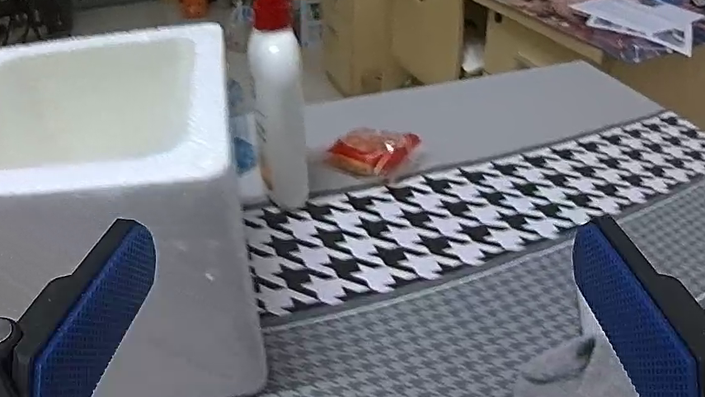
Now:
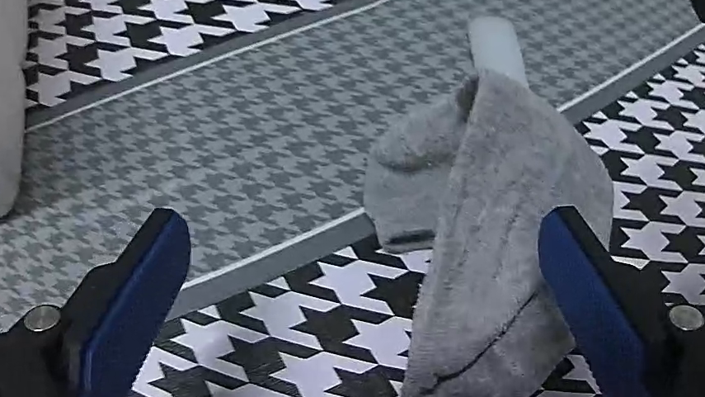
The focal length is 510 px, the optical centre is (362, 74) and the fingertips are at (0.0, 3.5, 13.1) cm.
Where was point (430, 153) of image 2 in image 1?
[558, 374]
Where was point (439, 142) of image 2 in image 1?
[564, 367]
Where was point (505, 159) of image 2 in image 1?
[603, 381]
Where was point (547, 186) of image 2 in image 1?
[623, 393]
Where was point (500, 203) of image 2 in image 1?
out of view
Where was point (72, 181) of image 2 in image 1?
[309, 374]
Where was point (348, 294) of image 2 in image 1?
out of view
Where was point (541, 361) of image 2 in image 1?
out of view
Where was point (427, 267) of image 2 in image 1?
out of view
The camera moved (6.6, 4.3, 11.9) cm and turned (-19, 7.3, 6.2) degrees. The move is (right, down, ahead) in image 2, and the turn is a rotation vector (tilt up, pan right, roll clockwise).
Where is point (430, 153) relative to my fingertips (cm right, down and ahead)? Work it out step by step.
Match in image 1: (558, 374)
Lens distortion: too large to triangulate
Depth by eye ~ 16.7 cm
Right of the camera = (x - centre x) * depth / focal length = (430 - 362) * 16.7 / 510 = 2.2 cm
Down from the camera = (y - centre y) * depth / focal length = (153 - 74) * 16.7 / 510 = 2.6 cm
From the fingertips = (right, down, depth) - fingertips = (2.2, 2.6, 16.7) - (0.0, 3.5, 13.1) = (2.2, -0.9, 3.6) cm
Between the fingers? no
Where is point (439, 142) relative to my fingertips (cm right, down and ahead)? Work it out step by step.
Match in image 1: (564, 367)
Lens distortion: too large to triangulate
Depth by eye ~ 16.4 cm
Right of the camera = (x - centre x) * depth / focal length = (439 - 362) * 16.4 / 510 = 2.5 cm
Down from the camera = (y - centre y) * depth / focal length = (142 - 74) * 16.4 / 510 = 2.2 cm
From the fingertips = (right, down, depth) - fingertips = (2.5, 2.2, 16.4) - (0.0, 3.5, 13.1) = (2.5, -1.3, 3.3) cm
Between the fingers? no
